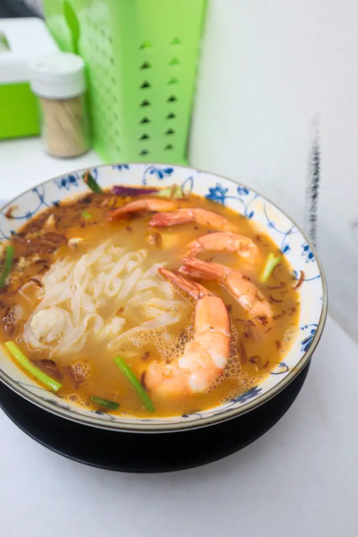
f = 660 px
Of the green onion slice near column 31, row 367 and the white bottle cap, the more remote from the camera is the white bottle cap.
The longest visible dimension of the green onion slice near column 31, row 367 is 0.039 m.
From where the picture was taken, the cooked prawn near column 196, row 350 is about 0.374 m away.
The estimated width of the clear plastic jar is 0.039 m.
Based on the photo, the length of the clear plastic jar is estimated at 0.090 m.
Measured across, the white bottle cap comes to 0.047 m.
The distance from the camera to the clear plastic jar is 0.574 m.
